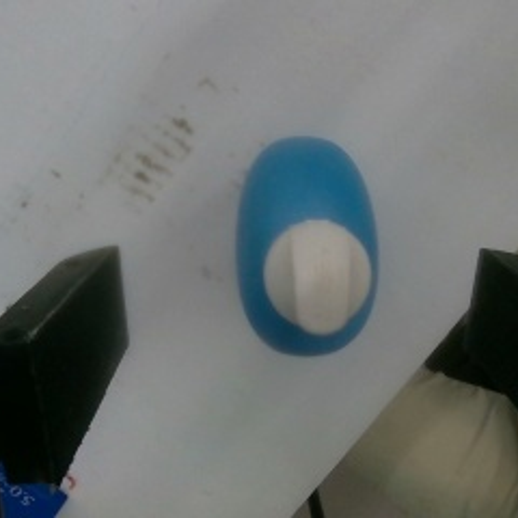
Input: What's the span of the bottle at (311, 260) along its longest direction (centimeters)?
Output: 7.9 cm.
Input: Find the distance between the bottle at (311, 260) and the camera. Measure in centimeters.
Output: 13.5 cm.
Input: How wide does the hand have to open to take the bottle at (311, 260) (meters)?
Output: 0.050 m.
